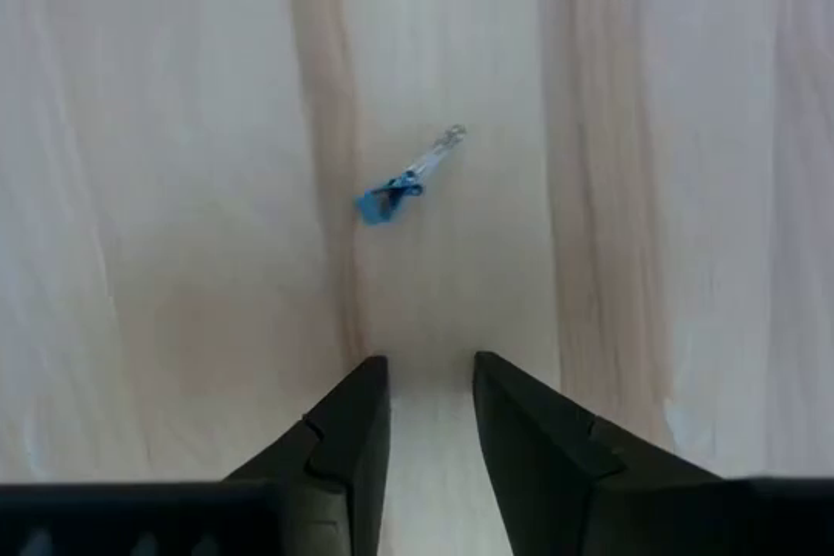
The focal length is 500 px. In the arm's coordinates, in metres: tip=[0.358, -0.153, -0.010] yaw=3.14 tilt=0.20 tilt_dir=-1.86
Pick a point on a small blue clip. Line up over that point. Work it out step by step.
Small blue clip: at (393, 193)
Where the gripper would land: (427, 370)
Gap right in the picture ≈ -0.008 m
Gap up in the picture ≈ 0.038 m
Picture right, in the arm's axes = (cos(yaw), sin(yaw)) = (cos(3.14), sin(3.14)) = (-1.000, 0.002)
Picture up, in the arm's axes = (-sin(yaw), cos(yaw)) = (-0.002, -1.000)
Move = gap right × picture right + gap up × picture up = -0.008 × (-1.000, 0.002) + 0.038 × (-0.002, -1.000) = (0.008, -0.038) m
Goal = tip + move = (0.358, -0.153) + (0.008, -0.038) = (0.366, -0.191) m
Length of the move = √(0.008² + (-0.038)²) = 0.039 m
Lined up to begin with (within 0.02 m)? 0.039 ≥ 0.02, so no
